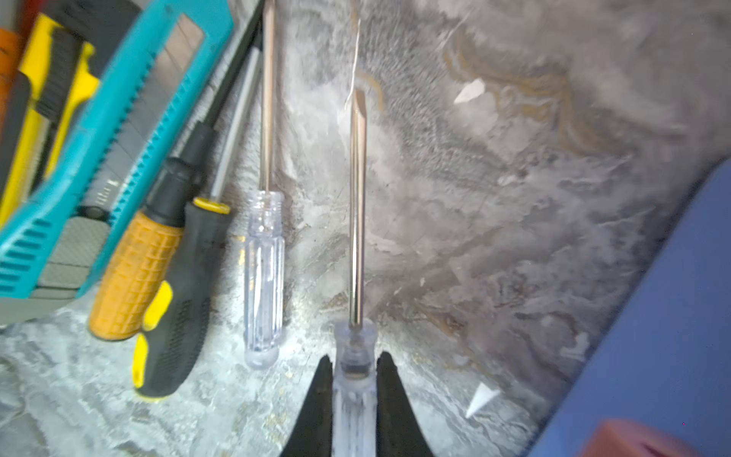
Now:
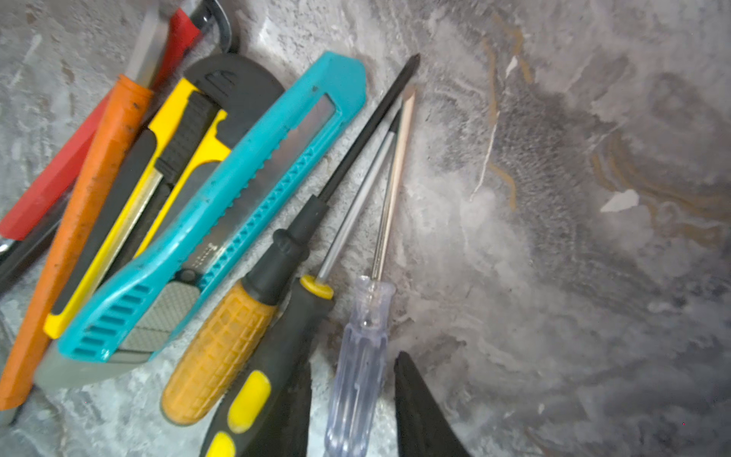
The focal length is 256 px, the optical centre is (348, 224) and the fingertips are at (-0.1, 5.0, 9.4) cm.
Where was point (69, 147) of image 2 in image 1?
out of view
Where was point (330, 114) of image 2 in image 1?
[199, 38]
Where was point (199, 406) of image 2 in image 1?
[123, 322]
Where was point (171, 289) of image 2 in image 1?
[76, 224]
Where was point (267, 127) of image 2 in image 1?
[128, 51]
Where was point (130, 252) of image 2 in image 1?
[28, 195]
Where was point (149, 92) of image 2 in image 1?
[16, 36]
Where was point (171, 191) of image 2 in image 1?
[57, 132]
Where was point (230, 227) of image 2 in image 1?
[126, 161]
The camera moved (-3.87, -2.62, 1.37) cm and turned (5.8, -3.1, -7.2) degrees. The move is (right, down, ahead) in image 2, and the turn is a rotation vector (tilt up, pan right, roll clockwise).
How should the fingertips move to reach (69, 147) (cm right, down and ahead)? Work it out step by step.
In image 1: out of view, so can't triangulate
Depth by eye: about 11.3 cm
Right of the camera: about -12.3 cm
Down from the camera: about -3.2 cm
From the fingertips = (right, down, depth) - fingertips = (-12.3, -3.2, 11.3) - (-0.1, 5.0, 9.4) = (-12.2, -8.2, 1.9) cm
Would the fingertips close on that exact spot? no
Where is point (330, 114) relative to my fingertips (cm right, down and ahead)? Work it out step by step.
In image 1: (199, 38)
Lens distortion: small
With the camera's turn undone = (199, 38) rotated by (-5.8, 3.1, 7.2) degrees = (246, 65)
Disparity in x = 246 - 330 = -84 px
Pixels from centre = 246 - 348 = -102 px
Depth = (focal length * move right - pixels from centre * move ahead) / disparity = (256 * (-3.87) - (-102) * 1.37) / (-84) = (-990.72 - (-139.74)) / (-84) = -850.98 / (-84) = 10.1 cm
Right of the camera: about -0.7 cm
Down from the camera: about -4.1 cm
From the fingertips = (right, down, depth) - fingertips = (-0.7, -4.1, 10.1) - (-0.1, 5.0, 9.4) = (-0.6, -9.1, 0.7) cm
Would the fingertips close on that exact spot? no
